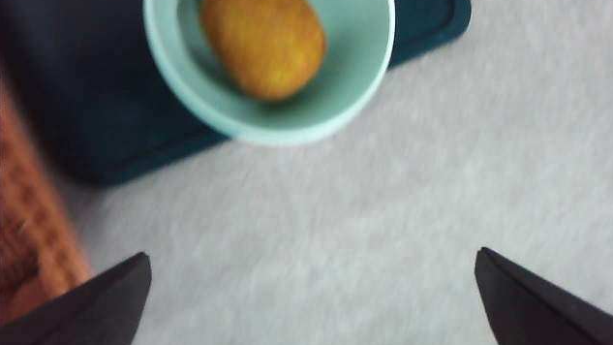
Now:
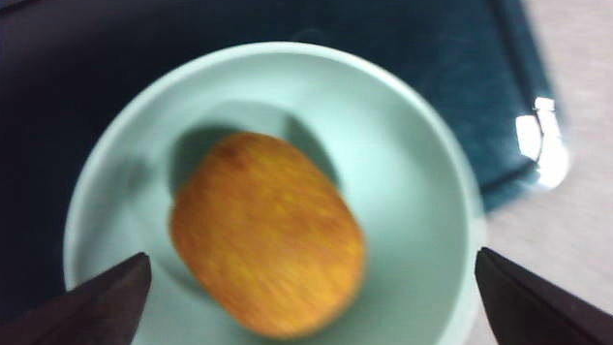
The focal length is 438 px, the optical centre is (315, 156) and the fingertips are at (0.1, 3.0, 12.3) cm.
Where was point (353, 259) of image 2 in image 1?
[318, 42]
